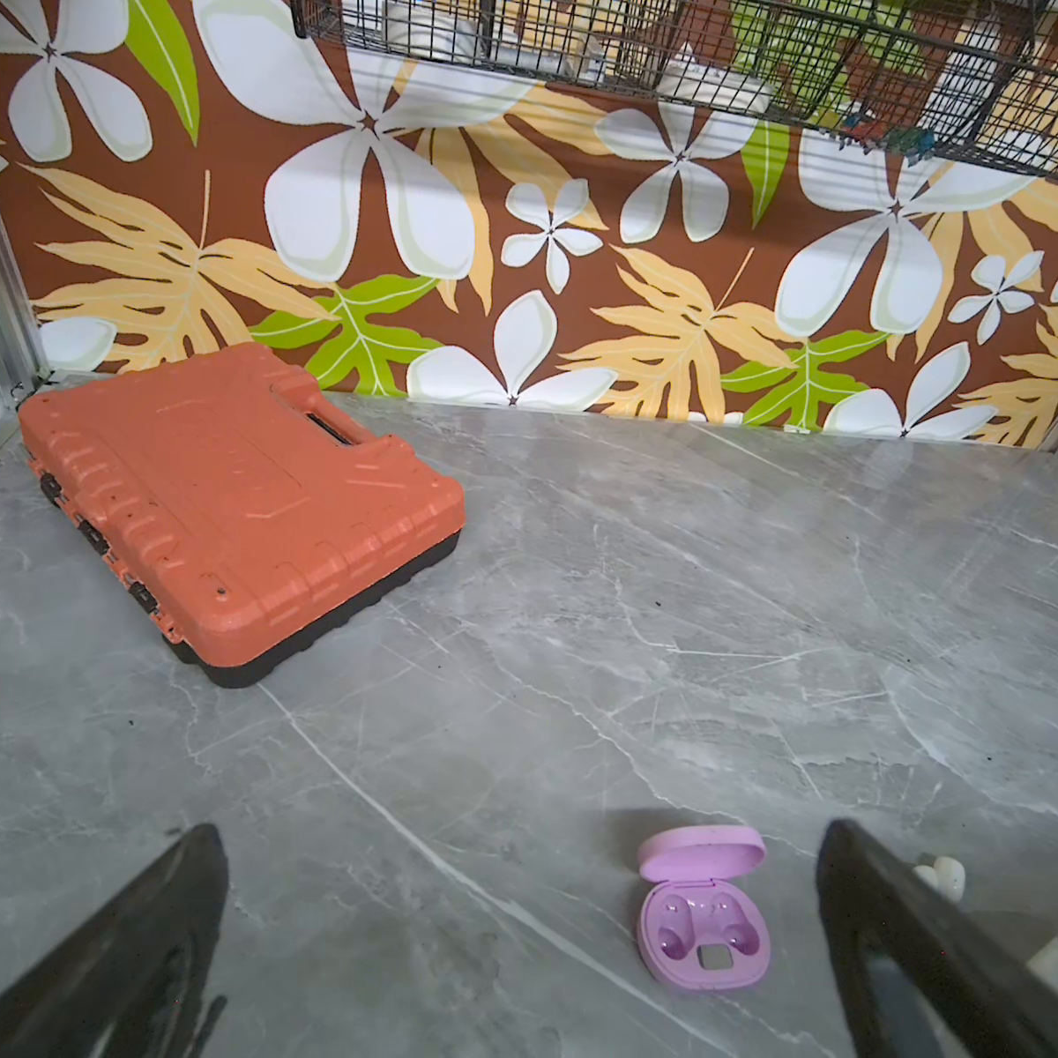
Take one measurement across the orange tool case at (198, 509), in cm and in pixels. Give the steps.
Actual span ~ 19.7 cm
Edges: (117, 576), (328, 402)
Apparent span = sqrt((328 - 117)**2 + (576 - 402)**2) = 273 px
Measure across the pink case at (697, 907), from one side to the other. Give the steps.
Actual span ~ 5.3 cm
Edges: (641, 910), (754, 906)
Apparent span = sqrt((754 - 641)**2 + (910 - 906)**2) = 113 px
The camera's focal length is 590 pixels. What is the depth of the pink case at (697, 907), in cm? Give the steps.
Distance from the camera = focal length * actual span / apparent span = 590 * 5.3 / 113 = 27.7 cm
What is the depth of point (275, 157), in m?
0.500
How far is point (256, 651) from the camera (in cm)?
32.0
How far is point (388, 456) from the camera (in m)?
0.424
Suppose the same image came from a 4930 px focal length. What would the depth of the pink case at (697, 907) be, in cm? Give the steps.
Distance from the camera = focal length * actual span / apparent span = 4930 * 5.3 / 113 = 231.2 cm
